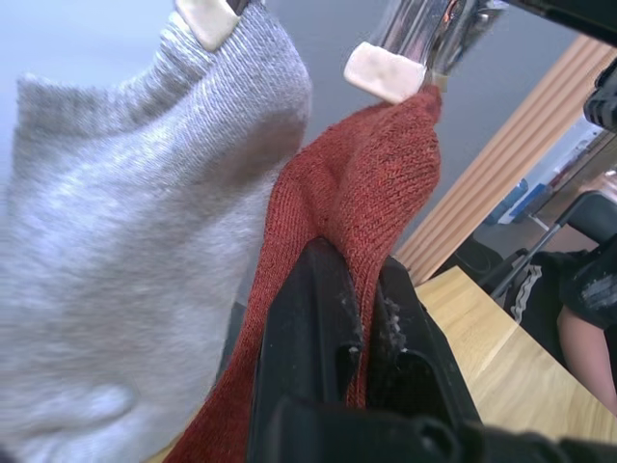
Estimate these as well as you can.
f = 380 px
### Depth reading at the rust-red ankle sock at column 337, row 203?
It's 8.1 cm away.

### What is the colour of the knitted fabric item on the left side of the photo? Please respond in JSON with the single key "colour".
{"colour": "grey"}

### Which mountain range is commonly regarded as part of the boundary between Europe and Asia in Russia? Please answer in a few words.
The Ural Mountains

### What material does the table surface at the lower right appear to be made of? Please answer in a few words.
Light-coloured wood

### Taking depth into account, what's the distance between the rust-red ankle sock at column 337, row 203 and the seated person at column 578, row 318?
Close to 101.2 cm.

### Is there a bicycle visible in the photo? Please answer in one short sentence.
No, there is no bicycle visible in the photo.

